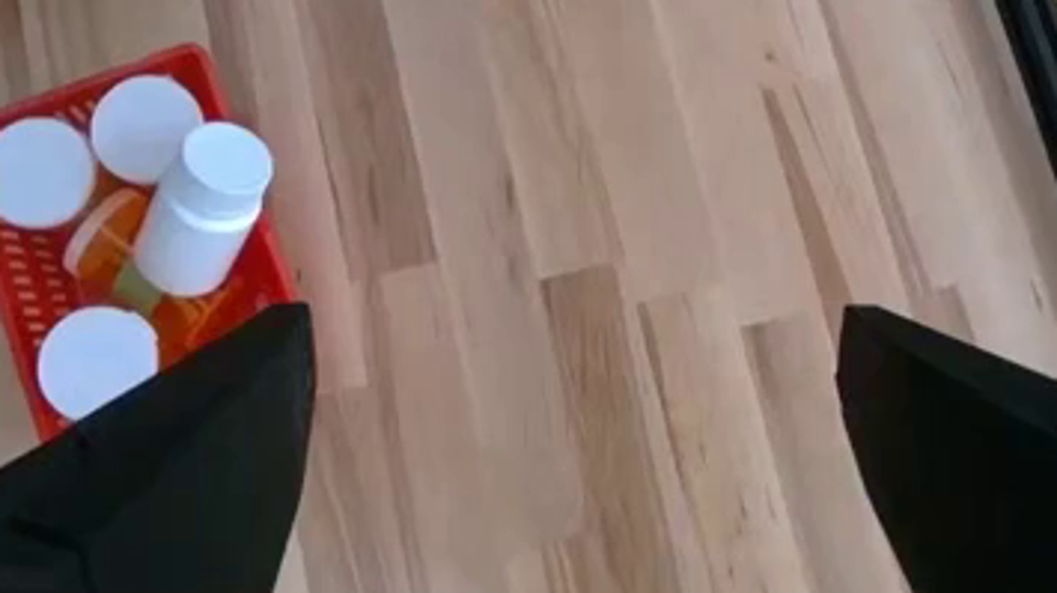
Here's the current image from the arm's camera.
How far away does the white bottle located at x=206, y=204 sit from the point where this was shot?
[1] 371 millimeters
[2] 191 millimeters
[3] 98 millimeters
1
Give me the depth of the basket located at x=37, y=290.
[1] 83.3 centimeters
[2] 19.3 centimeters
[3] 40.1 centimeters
3
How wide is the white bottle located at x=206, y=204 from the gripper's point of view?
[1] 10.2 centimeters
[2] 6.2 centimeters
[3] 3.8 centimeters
3
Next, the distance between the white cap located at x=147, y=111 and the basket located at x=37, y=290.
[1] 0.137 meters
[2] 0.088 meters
2
